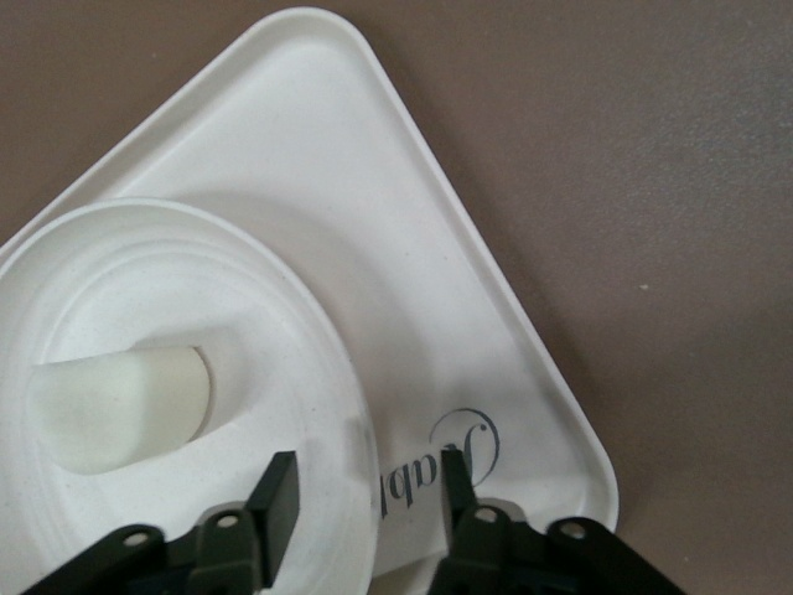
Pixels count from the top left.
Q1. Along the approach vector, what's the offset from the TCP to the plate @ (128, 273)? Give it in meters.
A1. 0.039

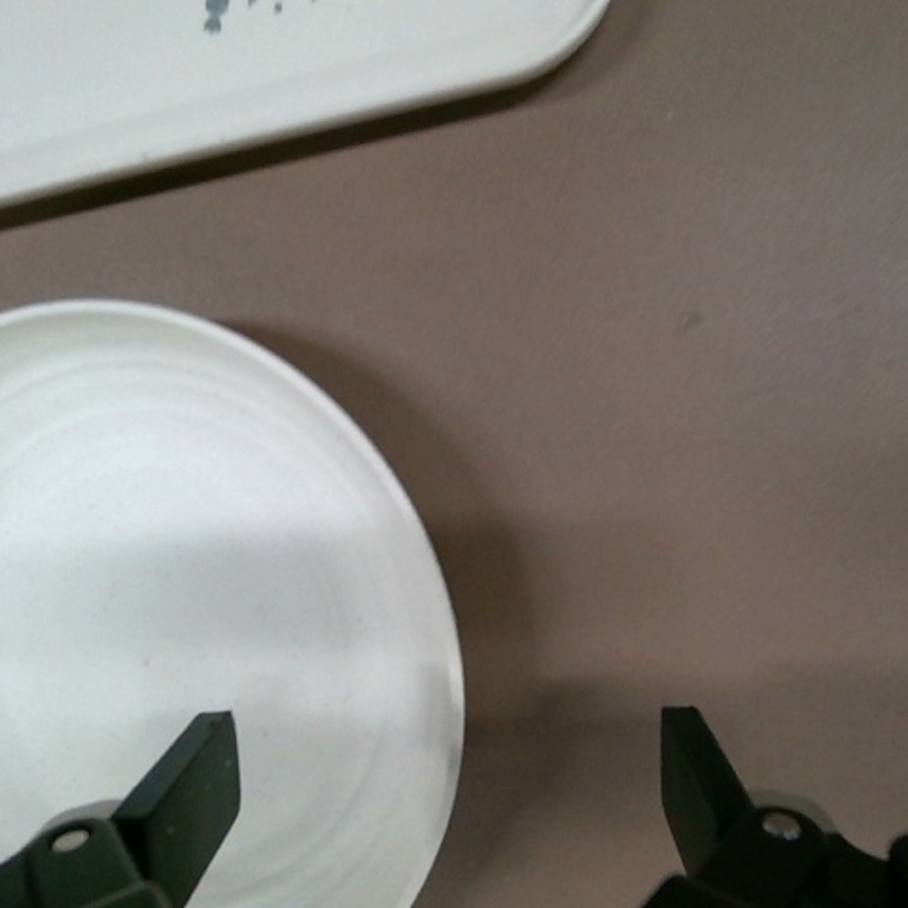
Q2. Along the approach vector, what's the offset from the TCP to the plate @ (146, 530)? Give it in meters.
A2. 0.045

